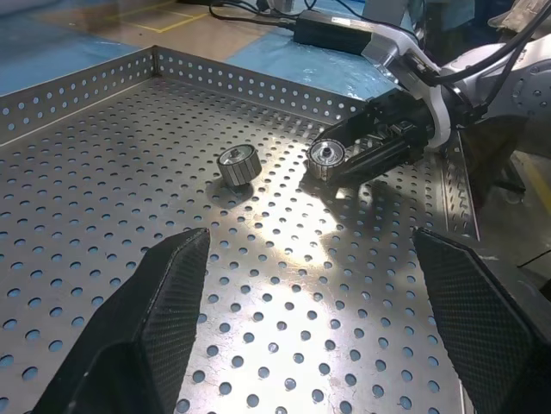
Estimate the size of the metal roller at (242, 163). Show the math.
Actual size ≈ 3.3 cm
Edge pixels: (221, 173), (257, 157)
Apparent size = √((257 - 221)² + (173 - 157)²) = 39 px
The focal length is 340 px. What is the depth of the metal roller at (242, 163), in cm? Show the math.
Distance from the camera = focal length · actual size / apparent size = 340 · 3.3 / 39 = 28.8 cm
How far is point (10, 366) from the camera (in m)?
0.161
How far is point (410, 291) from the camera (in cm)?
23.1
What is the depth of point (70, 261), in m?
0.211
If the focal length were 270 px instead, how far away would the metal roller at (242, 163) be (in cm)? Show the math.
Distance from the camera = focal length · actual size / apparent size = 270 · 3.3 / 39 = 22.8 cm
